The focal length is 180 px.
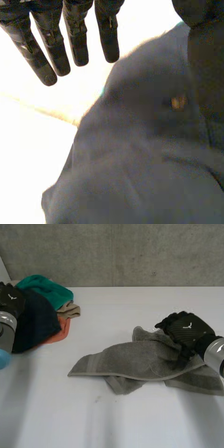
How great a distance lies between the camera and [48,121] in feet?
1.894

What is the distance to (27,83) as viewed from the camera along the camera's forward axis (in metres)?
0.551

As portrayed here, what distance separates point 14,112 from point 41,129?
0.315 ft

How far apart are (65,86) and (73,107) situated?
7.4 cm

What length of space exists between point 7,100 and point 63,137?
207mm

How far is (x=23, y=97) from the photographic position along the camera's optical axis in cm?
57.0

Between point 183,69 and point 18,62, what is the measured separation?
0.489 metres

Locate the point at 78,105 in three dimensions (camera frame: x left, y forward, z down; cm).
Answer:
(10.9, 59.9, -2.2)

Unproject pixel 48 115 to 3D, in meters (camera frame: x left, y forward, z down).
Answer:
(0.209, 0.597, 0.012)

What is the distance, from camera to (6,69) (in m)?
0.531

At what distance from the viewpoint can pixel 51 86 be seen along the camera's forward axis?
56.7 centimetres

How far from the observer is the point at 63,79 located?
56.4 cm

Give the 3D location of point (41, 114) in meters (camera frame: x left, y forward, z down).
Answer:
(0.228, 0.584, 0.008)

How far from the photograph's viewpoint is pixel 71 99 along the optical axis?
589 mm

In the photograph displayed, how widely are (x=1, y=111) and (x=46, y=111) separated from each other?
130 millimetres

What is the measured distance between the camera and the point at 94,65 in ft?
1.844

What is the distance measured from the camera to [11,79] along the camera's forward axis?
54.4 centimetres

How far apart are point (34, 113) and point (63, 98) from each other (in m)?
0.102
